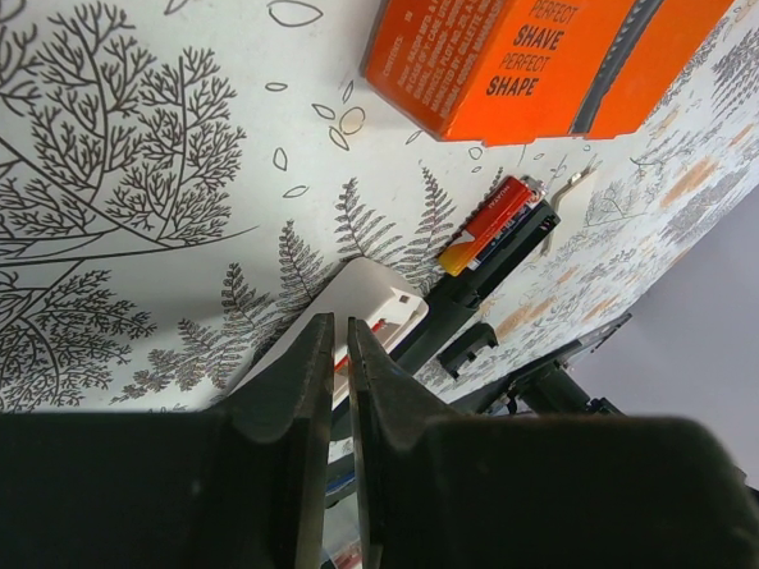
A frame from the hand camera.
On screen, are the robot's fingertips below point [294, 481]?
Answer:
No.
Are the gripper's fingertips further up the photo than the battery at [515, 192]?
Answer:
No.
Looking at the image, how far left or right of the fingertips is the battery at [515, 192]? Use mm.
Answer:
Probably 63 mm right.
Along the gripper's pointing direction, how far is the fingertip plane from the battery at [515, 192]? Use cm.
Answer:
I'd say 5.7 cm.
